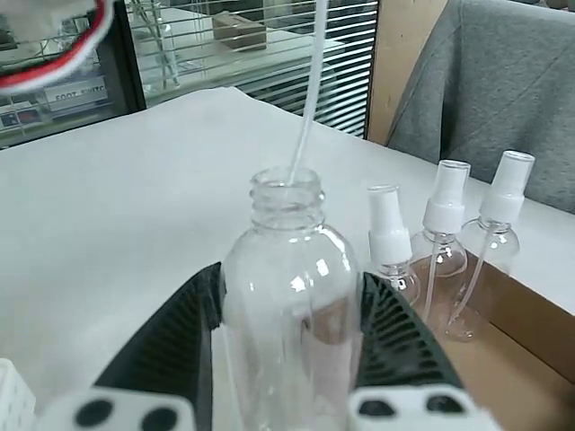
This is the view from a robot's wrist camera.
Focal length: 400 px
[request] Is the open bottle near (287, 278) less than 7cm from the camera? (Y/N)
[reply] N
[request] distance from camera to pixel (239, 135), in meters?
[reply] 0.664
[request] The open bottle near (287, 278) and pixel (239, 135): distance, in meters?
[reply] 0.571
